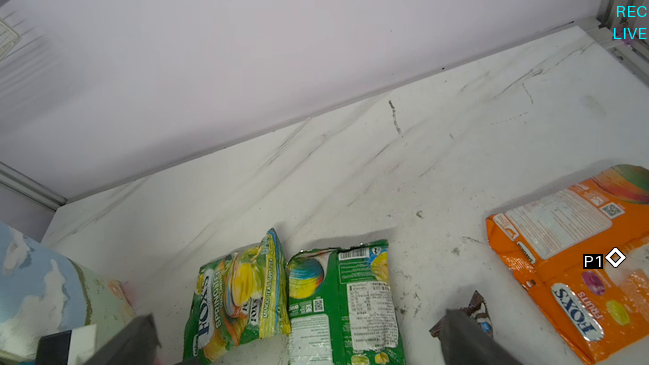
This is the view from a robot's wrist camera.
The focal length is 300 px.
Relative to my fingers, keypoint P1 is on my right.
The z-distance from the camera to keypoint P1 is 254 mm.
